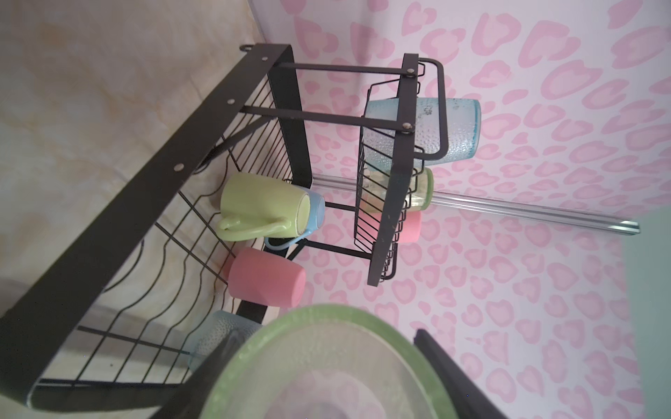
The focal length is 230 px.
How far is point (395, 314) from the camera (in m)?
0.698
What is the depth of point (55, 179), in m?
0.168
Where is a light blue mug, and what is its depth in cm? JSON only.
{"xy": [318, 204], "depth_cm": 40.6}
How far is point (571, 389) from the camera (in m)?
0.592
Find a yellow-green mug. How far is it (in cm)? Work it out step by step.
Position in the image: (264, 205)
Edge pixels: (261, 237), (268, 177)
Apparent size = sqrt((268 - 261)^2 + (237 - 177)^2) = 60 px
Real size: about 8.0 cm
Depth = focal length * real size / apparent size = 230 * 8.0 / 60 = 30.7 cm
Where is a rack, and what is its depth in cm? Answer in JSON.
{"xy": [124, 299], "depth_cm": 21.3}
